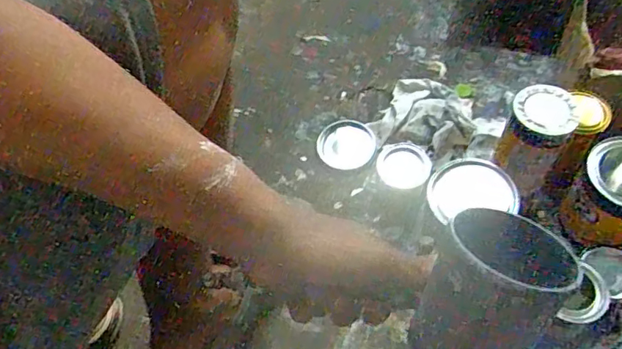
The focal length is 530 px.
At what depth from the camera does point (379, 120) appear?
84.1cm

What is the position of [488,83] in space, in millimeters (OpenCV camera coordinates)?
(299, -152, 896)

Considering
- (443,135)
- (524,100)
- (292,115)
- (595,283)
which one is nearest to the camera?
(595,283)

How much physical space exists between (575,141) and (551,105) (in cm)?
8.3

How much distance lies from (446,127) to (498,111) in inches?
5.05

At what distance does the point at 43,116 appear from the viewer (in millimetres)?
288

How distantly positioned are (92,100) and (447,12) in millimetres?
836

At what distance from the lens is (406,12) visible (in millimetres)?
1012

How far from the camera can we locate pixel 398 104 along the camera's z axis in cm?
85.3

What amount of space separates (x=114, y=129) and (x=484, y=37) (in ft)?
2.67

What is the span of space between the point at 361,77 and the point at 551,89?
361 millimetres

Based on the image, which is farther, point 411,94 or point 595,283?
point 411,94

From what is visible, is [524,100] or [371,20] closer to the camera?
[524,100]

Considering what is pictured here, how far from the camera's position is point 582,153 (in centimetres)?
66.4

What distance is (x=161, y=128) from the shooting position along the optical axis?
31.4 cm

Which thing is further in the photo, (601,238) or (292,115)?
(292,115)

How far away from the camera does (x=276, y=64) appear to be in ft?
3.19

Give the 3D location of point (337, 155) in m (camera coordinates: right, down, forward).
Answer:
(0.042, -0.029, 0.830)

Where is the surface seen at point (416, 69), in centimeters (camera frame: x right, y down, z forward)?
(18.5, -18.4, 93.0)

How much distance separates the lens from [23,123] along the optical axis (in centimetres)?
28.9

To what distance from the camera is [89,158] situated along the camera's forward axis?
308 mm

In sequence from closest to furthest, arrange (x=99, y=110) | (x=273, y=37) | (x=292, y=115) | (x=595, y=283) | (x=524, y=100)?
(x=99, y=110) → (x=595, y=283) → (x=524, y=100) → (x=292, y=115) → (x=273, y=37)

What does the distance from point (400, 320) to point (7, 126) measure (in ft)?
1.77
